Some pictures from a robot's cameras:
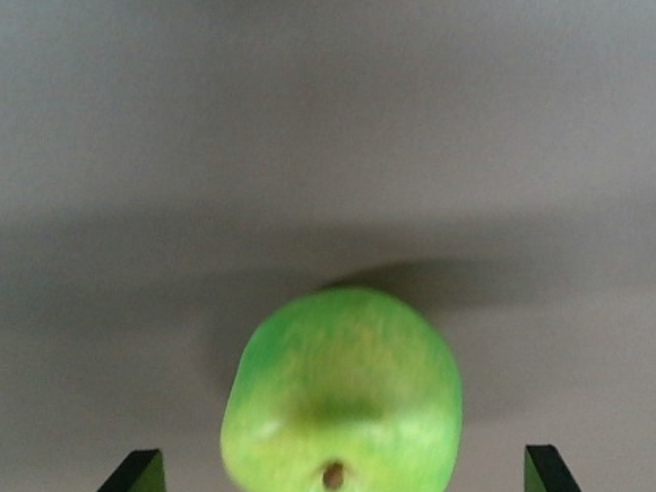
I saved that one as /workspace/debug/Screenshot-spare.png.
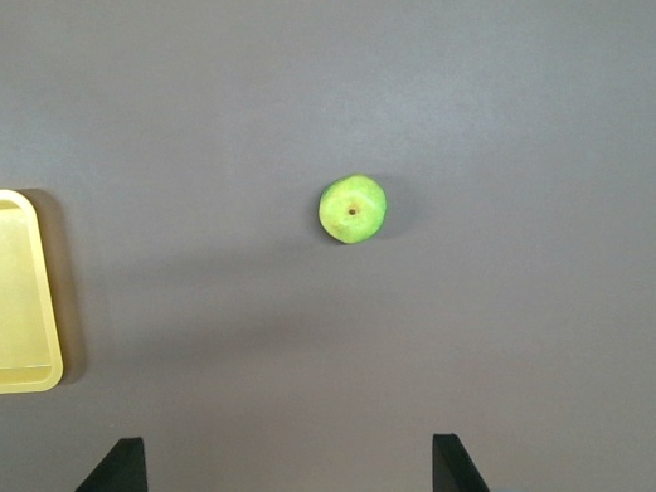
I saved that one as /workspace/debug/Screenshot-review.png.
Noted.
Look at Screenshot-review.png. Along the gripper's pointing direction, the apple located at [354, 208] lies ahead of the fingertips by 38.5 cm.
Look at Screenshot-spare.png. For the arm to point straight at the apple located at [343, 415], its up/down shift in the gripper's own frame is 0.5 cm up.
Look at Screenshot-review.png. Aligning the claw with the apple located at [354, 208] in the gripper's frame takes 5.0 cm to the right and 8.1 cm up.
